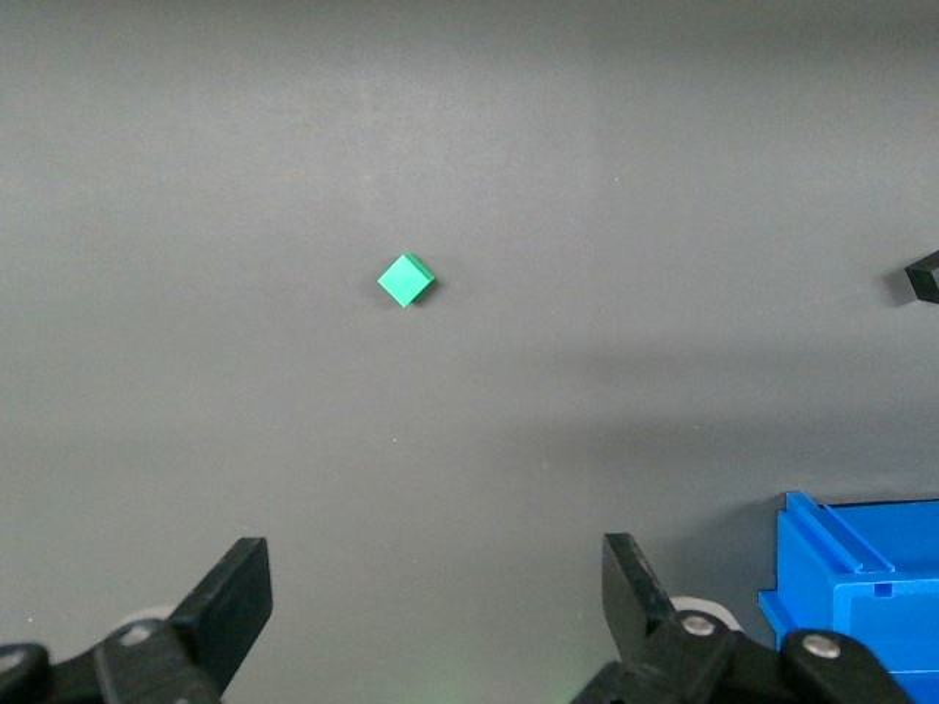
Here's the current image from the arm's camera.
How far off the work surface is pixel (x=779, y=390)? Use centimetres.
0.0
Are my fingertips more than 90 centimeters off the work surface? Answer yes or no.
no
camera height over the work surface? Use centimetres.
55.2
